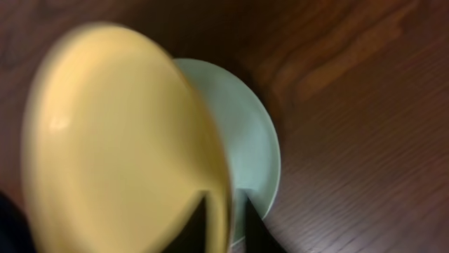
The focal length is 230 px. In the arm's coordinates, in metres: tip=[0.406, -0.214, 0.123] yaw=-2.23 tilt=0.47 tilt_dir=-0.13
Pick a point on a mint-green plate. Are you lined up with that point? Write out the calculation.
Mint-green plate: at (247, 131)
Where the gripper would land: (255, 159)
Gap right in the image ≈ -0.008 m
Gap up in the image ≈ 0.027 m
Image right, in the arm's axes = (cos(yaw), sin(yaw)) = (cos(-2.23), sin(-2.23)) = (-0.612, -0.790)
Image up, in the arm's axes = (-sin(yaw), cos(yaw)) = (0.790, -0.612)
Move = gap right × image right + gap up × image up = -0.008 × (-0.612, -0.790) + 0.027 × (0.790, -0.612) = (0.026, -0.010) m
Target = tip + move = (0.406, -0.214) + (0.026, -0.010) = (0.432, -0.224) m
Length of the move = √(0.026² + (-0.010)²) = 0.028 m
Lined up (within 0.02 m)? 0.028 ≥ 0.02, so no
